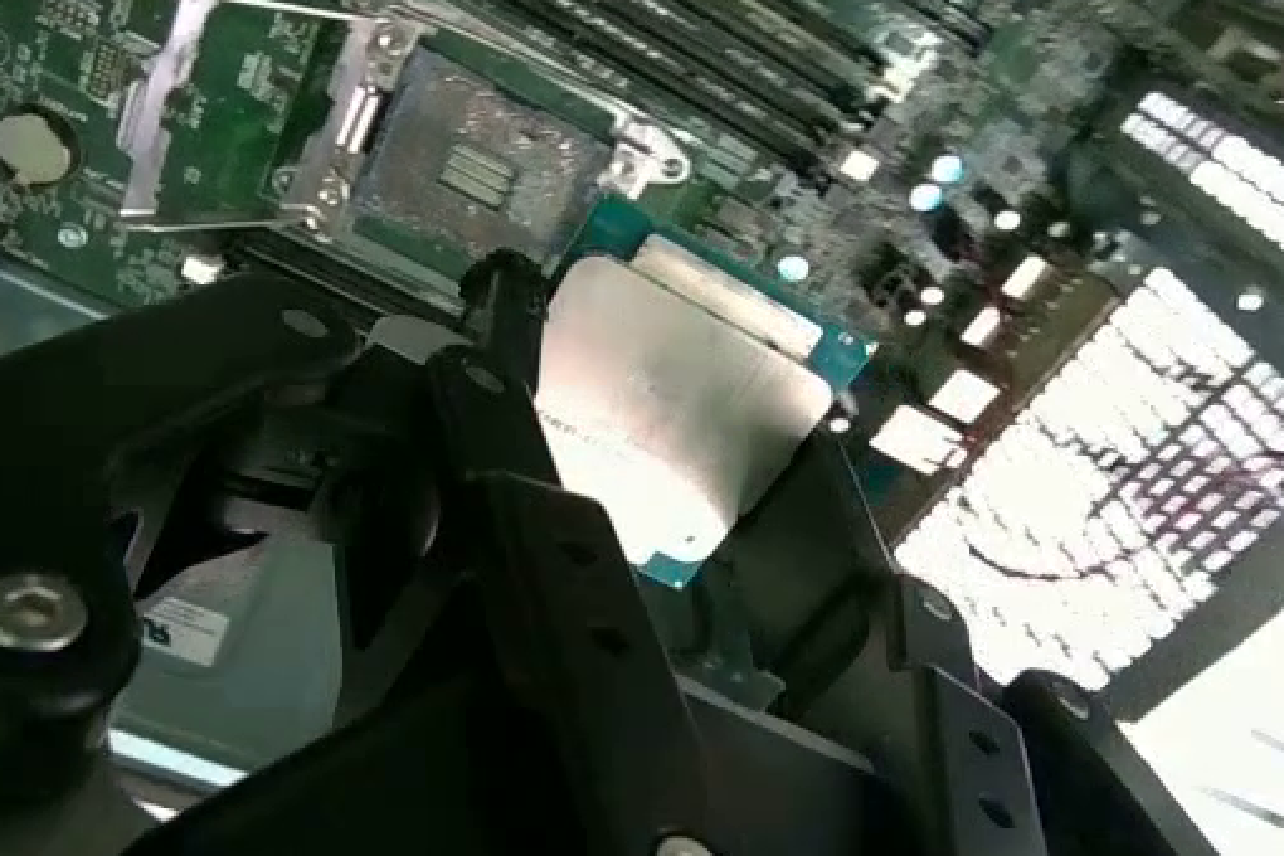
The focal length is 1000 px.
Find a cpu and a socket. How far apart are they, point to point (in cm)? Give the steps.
Cpu: at (675, 406), depth ≈ 15.1 cm
Socket: at (472, 164), depth ≈ 28.1 cm
Gap in the image plane ≈ 8.7 cm
Depth gap = 28.1 - 15.1 = 13.0 cm
Total distance = √(gap in the image plane² + depth gap²) = √(8.7² + 13.0²) = 15.6 cm
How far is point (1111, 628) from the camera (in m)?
0.225
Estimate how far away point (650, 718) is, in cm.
7.5
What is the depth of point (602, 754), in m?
0.069
